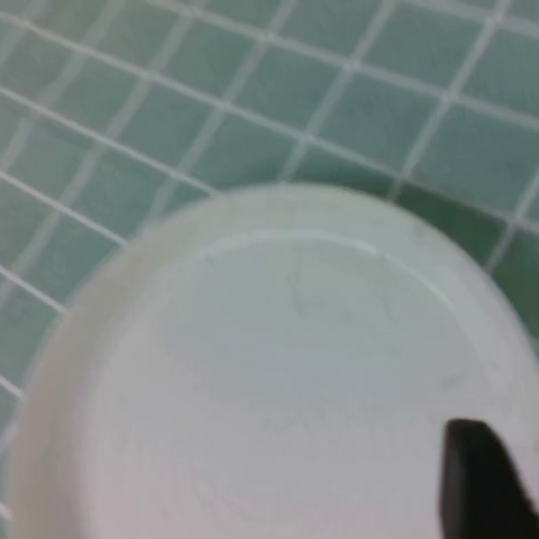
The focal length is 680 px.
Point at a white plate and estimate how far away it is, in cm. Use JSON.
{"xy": [256, 375], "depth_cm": 27.8}
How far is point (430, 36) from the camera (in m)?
0.304
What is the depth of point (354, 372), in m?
0.265
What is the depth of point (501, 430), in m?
0.237
